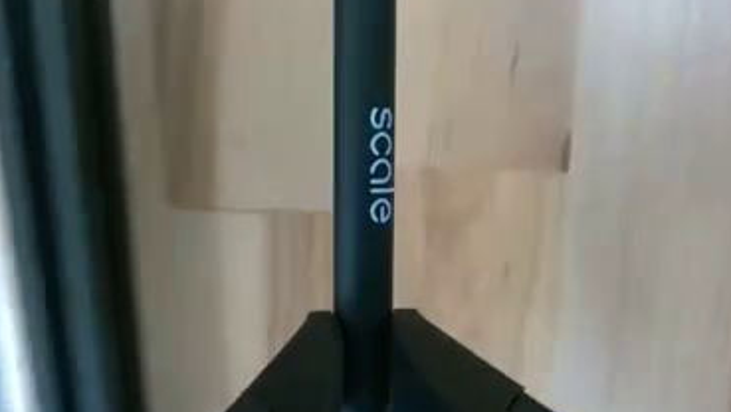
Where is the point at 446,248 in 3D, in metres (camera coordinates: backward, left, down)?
(-0.143, -0.017, 0.009)

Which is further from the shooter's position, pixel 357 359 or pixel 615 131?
pixel 615 131

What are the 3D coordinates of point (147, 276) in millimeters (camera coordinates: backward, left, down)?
(-150, 53, 17)

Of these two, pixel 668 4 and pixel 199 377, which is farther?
pixel 199 377

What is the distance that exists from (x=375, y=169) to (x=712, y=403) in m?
0.100

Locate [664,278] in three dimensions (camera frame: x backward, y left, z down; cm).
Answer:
(-14.1, -6.2, 1.5)

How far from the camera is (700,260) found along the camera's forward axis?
139mm

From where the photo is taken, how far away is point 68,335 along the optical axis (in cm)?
14.6

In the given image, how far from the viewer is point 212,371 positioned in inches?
6.08

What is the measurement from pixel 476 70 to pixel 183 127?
0.212 ft

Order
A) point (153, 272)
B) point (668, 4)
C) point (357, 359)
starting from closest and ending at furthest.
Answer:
point (357, 359), point (668, 4), point (153, 272)

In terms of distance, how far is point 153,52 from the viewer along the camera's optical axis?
0.457ft

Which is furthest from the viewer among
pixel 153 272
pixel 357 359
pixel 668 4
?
pixel 153 272

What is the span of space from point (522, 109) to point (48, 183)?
104mm

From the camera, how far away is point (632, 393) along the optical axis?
147 millimetres

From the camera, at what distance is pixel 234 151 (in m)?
0.143

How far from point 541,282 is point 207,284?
0.076 meters

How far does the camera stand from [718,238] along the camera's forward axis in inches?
5.43

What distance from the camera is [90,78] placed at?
0.136m

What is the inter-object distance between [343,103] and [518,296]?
0.069 m

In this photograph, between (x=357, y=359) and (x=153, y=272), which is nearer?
(x=357, y=359)

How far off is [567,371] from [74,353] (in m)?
0.115

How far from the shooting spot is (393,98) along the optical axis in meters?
0.099
